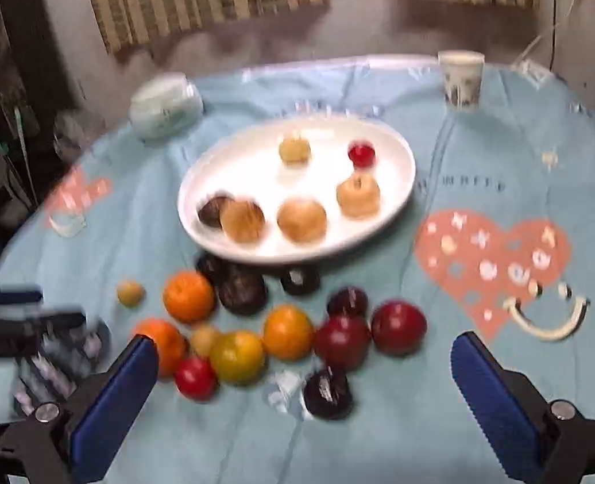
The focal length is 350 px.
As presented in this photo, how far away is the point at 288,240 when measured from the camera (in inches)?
13.15

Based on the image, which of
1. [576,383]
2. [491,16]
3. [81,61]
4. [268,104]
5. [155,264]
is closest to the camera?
[576,383]

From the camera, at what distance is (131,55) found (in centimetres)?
120.6

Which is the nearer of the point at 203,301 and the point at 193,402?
the point at 193,402

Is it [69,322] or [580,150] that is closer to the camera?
[69,322]

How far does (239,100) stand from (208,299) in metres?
0.433

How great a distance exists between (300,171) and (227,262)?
0.502 ft

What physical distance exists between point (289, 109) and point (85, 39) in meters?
1.318

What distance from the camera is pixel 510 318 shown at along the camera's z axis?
0.777 ft

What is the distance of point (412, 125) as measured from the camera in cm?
45.5

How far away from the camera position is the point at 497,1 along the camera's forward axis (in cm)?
68.6

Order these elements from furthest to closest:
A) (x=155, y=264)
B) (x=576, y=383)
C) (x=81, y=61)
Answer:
(x=81, y=61) > (x=155, y=264) > (x=576, y=383)

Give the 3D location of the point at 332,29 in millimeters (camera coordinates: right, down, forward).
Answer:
(113, -702, 1013)

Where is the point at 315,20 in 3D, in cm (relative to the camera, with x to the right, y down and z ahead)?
(5.4, -72.9, 100.2)

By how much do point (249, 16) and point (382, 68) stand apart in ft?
1.733

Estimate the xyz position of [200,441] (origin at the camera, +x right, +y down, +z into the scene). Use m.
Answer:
(-0.070, 0.143, 0.217)

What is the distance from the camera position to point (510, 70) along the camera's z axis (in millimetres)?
529

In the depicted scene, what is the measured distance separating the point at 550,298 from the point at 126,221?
0.473m

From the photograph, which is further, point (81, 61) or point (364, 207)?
point (81, 61)

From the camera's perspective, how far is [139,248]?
37.6 cm

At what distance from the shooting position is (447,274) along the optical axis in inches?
10.96

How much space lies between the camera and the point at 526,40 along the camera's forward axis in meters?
0.831

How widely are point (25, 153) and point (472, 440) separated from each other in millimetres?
1971
